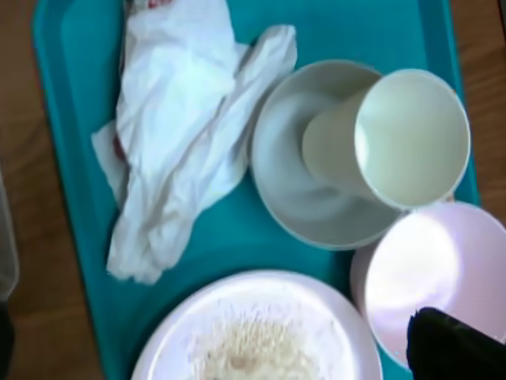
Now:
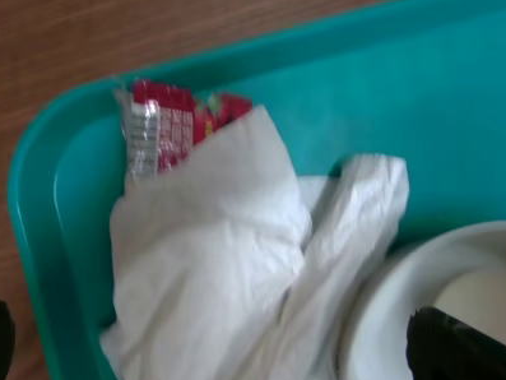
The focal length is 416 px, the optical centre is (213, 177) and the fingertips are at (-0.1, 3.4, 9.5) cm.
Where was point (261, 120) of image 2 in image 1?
out of view
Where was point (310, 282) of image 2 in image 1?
[237, 92]
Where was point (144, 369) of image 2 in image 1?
[135, 133]
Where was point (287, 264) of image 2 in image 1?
[224, 83]
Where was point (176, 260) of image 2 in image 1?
[158, 69]
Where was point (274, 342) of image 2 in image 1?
[215, 125]
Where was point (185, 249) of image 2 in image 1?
[165, 62]
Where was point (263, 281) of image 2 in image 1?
[209, 91]
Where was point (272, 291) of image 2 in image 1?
[214, 98]
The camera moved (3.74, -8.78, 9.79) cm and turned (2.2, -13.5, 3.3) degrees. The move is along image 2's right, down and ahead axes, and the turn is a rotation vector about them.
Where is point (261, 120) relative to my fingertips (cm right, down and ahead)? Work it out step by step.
In image 1: out of view, so can't triangulate
Depth ≈ 16.8 cm
Right of the camera = (x - centre x) · depth / focal length = (261 - 213) · 16.8 / 416 = 1.9 cm
Down from the camera = (y - centre y) · depth / focal length = (120 - 177) · 16.8 / 416 = -2.3 cm
Offset = (right, down, depth) - fingertips = (1.9, -2.3, 16.8) - (-0.1, 3.4, 9.5) = (2.0, -5.7, 7.3) cm
If I closed now, would that point be between the fingertips? no
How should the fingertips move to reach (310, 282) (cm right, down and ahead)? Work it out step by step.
In image 1: (237, 92)
Lens distortion: small
Without the rotation = (237, 92) rotated by (-2.2, 13.5, -3.3) degrees = (333, 101)
Parallax in y = 101 - 282 = -181 px
Pixels from centre = 101 - 177 = -76 px
Depth = (focal length · move down - pixels from centre · move ahead) / parallax = (416 · (-8.78) - (-76) · 9.79) / (-181) = (-3652.48 - (-744.04)) / (-181) = -2908.44 / (-181) = 16.1 cm
Right of the camera = (x - centre x) · depth / focal length = (310 - 213) · 16.1 / 416 = 3.8 cm
Down from the camera = (y - centre y) · depth / focal length = (282 - 177) · 16.1 / 416 = 4.1 cm
Offset = (right, down, depth) - fingertips = (3.8, 4.1, 16.1) - (-0.1, 3.4, 9.5) = (3.9, 0.7, 6.6) cm
If I closed now, would that point be between the fingertips? no
